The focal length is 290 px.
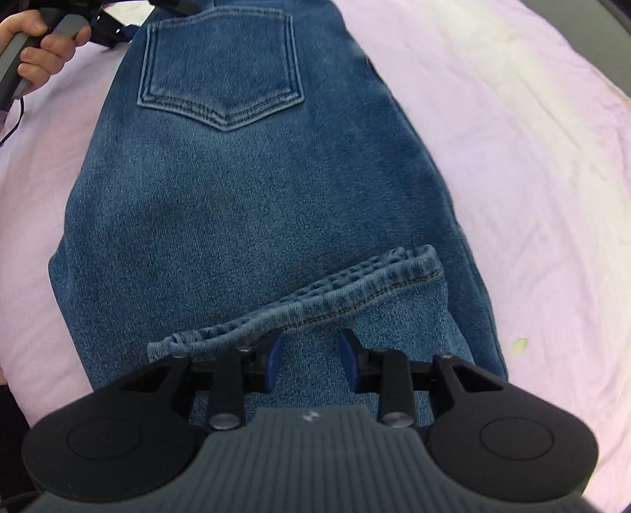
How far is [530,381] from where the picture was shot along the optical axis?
0.184 metres

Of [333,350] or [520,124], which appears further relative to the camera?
[520,124]

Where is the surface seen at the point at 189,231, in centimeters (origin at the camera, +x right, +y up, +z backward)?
(-5.9, 1.7, -13.9)

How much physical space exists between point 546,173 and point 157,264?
1.195ft

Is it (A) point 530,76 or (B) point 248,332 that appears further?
(A) point 530,76

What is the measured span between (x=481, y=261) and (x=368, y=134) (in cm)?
12.7

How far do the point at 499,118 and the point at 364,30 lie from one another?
182 millimetres

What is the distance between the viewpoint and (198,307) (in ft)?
0.450

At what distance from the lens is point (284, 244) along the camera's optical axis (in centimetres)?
14.8

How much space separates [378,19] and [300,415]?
16.15 inches

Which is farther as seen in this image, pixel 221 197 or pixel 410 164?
pixel 410 164

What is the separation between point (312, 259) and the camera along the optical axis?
152mm

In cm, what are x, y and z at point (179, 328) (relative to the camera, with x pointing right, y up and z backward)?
(-6.3, -3.1, -13.3)

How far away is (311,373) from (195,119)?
16.6 cm

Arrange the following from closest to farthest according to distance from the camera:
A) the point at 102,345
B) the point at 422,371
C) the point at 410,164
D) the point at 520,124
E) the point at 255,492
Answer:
the point at 255,492 < the point at 422,371 < the point at 102,345 < the point at 410,164 < the point at 520,124

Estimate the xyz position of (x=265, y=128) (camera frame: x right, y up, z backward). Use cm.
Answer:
(-2.8, 8.7, -17.4)

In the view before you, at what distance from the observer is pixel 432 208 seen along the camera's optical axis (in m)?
0.193

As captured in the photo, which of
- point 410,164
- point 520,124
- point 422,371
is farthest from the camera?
point 520,124

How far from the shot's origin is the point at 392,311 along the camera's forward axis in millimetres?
150

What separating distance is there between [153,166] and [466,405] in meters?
0.185

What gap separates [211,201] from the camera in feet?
0.468

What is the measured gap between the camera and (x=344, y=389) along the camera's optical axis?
0.442 ft

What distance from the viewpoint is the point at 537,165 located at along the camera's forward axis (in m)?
0.236
